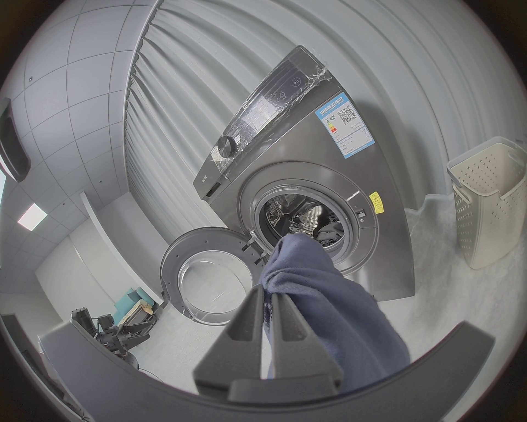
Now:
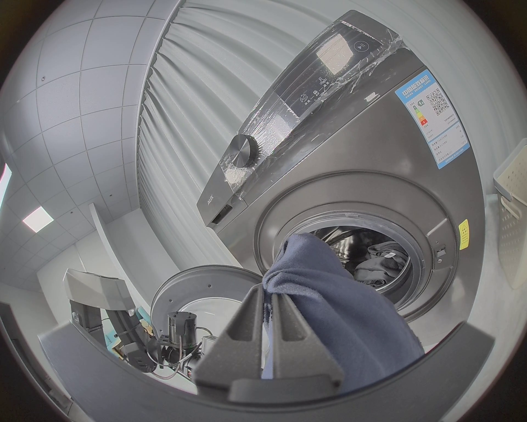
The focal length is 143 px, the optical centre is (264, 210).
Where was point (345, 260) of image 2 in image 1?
[314, 227]
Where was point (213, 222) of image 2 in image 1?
[207, 195]
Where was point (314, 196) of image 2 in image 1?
[271, 175]
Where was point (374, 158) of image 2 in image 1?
[303, 153]
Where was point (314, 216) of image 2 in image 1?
[273, 187]
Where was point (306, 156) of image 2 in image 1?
[264, 151]
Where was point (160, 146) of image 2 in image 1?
[148, 129]
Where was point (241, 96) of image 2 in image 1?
[226, 84]
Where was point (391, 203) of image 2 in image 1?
[317, 180]
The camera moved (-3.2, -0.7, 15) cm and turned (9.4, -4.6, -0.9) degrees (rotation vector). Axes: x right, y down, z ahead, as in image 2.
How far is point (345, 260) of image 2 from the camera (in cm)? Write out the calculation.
Match in image 1: (314, 227)
Lens distortion: too large to triangulate
Depth by eye ≈ 58.5 cm
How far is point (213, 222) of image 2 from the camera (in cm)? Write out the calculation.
Match in image 1: (207, 195)
Lens distortion: small
With the camera's turn undone = (207, 195) rotated by (-9.4, 4.6, 0.9) degrees = (220, 218)
Shift in x = 220 - 213 = 7 px, too small to triangulate
Depth by eye ≈ 41.5 cm
